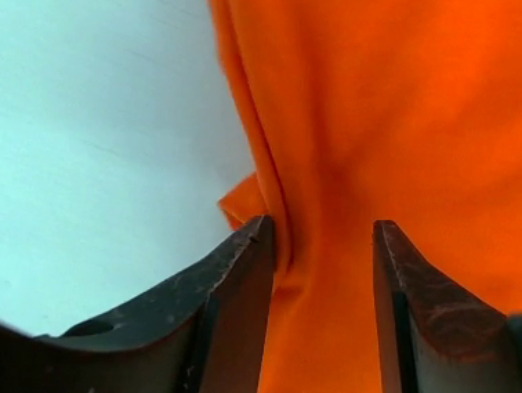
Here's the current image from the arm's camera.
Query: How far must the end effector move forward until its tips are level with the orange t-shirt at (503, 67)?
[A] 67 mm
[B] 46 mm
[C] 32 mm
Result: [B]
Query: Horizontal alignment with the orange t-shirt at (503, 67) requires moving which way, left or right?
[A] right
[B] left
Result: [A]
